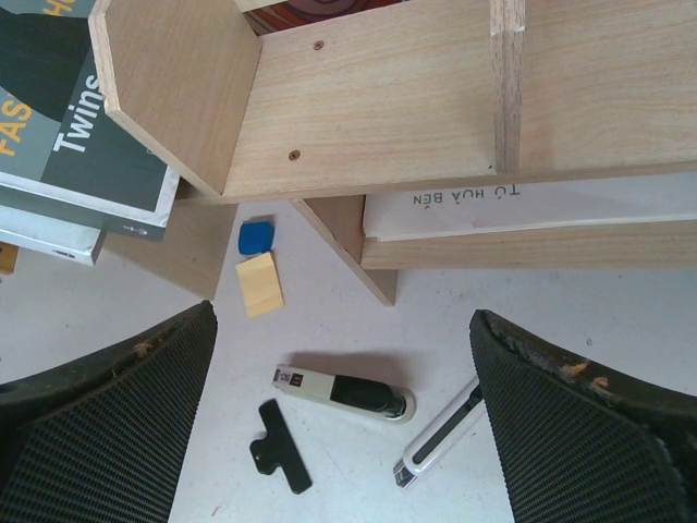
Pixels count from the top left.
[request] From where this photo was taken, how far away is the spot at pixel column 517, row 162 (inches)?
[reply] That's 8.4 inches.
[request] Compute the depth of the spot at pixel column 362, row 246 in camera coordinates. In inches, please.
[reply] About 15.0 inches.
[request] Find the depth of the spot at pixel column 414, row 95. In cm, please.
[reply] 26.3 centimeters from the camera.
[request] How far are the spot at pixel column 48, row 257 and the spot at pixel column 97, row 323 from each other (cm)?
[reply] About 19.8 centimeters.
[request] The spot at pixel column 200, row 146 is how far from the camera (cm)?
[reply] Around 26.8 centimeters.
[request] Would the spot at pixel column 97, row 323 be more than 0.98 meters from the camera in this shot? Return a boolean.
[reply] False
